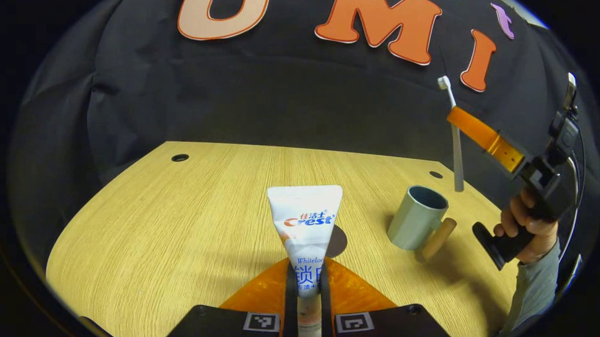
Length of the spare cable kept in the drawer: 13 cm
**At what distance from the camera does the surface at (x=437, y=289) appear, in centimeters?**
20.6 centimetres

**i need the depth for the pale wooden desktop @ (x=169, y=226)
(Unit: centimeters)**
29.3 centimetres

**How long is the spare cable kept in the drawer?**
The spare cable kept in the drawer is 13 cm long.

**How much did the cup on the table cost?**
The photo can't show what the cup cost.

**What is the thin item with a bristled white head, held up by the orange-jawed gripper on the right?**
A toothbrush

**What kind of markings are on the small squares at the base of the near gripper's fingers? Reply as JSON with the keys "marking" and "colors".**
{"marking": "square fiducial-style tags", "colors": ["black", "white"]}

